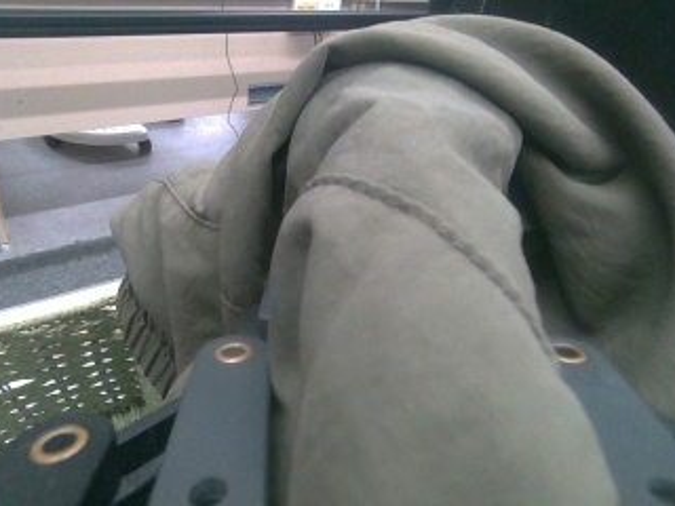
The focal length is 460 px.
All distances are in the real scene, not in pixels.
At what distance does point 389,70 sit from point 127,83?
140.7 centimetres

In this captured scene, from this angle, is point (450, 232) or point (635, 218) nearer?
point (450, 232)

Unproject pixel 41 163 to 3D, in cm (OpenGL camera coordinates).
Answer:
(-112.3, 34.0, -168.7)

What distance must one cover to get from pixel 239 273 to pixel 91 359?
0.259 metres

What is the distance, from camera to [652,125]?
102 millimetres

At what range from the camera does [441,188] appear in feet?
0.253

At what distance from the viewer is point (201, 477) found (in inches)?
2.36

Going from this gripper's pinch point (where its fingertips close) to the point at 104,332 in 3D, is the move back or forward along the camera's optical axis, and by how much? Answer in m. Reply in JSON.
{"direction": "forward", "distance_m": 0.196}

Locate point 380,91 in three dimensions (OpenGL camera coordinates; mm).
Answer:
(9, 34, -96)

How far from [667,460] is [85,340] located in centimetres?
32.7

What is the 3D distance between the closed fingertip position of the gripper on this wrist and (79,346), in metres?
0.271

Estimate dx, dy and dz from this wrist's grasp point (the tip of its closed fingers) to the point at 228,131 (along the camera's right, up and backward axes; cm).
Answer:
(-51.7, 57.6, -201.6)

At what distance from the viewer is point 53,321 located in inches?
11.17

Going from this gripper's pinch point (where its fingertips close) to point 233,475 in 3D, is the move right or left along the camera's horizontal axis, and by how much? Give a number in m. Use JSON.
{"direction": "left", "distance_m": 0.020}

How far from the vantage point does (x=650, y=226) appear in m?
0.106

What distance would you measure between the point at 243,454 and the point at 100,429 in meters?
0.025

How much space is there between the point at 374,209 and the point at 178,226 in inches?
3.12

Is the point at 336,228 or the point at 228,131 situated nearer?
the point at 336,228

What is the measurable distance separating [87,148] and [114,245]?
0.657 metres

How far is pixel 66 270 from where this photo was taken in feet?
4.243

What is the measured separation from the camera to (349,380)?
0.061m

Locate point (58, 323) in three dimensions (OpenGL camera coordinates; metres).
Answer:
(-0.179, -0.045, -0.286)

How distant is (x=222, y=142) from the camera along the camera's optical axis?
204.7 centimetres

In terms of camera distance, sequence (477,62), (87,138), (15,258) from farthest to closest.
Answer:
(87,138) > (15,258) > (477,62)

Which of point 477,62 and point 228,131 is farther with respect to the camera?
point 228,131

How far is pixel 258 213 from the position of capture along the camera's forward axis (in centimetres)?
11.5

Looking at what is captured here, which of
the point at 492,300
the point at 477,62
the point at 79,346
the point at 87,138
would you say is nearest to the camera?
the point at 492,300
